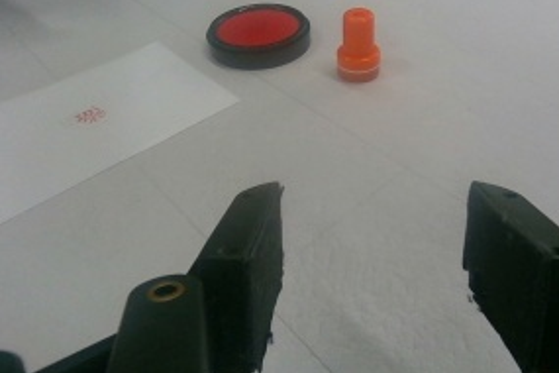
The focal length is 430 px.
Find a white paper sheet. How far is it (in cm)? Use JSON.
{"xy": [2, 158], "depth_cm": 22.1}
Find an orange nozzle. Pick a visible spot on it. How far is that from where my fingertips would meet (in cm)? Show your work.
Where the fingertips would meet: pixel (370, 216), depth ≈ 11.2 cm
Orange nozzle: pixel (359, 52), depth ≈ 24.7 cm
Forward = object depth - fingertip depth = 24.7 - 11.2 = 13.5 cm
Right of the fingertips ≈ 0.5 cm
Down from the fingertips ≈ -8.8 cm
Distance = sqrt(forward^2 + right^2 + down^2) = sqrt(13.5^2 + 0.5^2 + (-8.8)^2) = 16.1 cm
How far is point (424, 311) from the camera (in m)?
0.154
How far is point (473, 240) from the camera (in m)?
0.096
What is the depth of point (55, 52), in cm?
29.8
